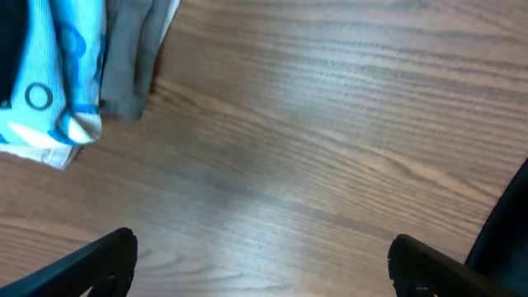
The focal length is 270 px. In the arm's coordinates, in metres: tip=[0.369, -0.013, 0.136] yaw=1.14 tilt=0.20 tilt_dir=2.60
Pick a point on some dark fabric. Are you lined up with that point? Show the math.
Dark fabric: at (134, 16)
Spot straight below the gripper: (260, 146)
Offset right in the picture ≈ -0.078 m
Offset up in the picture ≈ 0.094 m
Picture right, in the arm's axes = (cos(yaw), sin(yaw)) = (cos(1.14), sin(1.14)) = (0.418, 0.909)
Picture up, in the arm's axes = (-sin(yaw), cos(yaw)) = (-0.909, 0.418)
Move = offset right × picture right + offset up × picture up = -0.078 × (0.418, 0.909) + 0.094 × (-0.909, 0.418) = (-0.118, -0.032) m
Target = tip + move = (0.369, -0.013) + (-0.118, -0.032) = (0.251, -0.045) m
Length of the move = √((-0.118)² + (-0.032)²) = 0.122 m
Lined up (within 0.02 m)? 0.122 ≥ 0.02, so no
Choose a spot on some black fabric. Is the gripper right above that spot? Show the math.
Black fabric: at (497, 258)
Spot straight below the gripper: (260, 146)
Offset right in the picture ≈ 0.233 m
Offset up in the picture ≈ -0.110 m
Picture right, in the arm's axes = (cos(yaw), sin(yaw)) = (cos(1.14), sin(1.14)) = (0.418, 0.909)
Picture up, in the arm's axes = (-sin(yaw), cos(yaw)) = (-0.909, 0.418)
Move = offset right × picture right + offset up × picture up = 0.233 × (0.418, 0.909) + (-0.110) × (-0.909, 0.418) = (0.197, 0.166) m
Target = tip + move = (0.369, -0.013) + (0.197, 0.166) = (0.566, 0.153) m
Length of the move = √(0.197² + 0.166²) = 0.258 m
Lined up (within 0.02 m)? 0.258 ≥ 0.02, so no
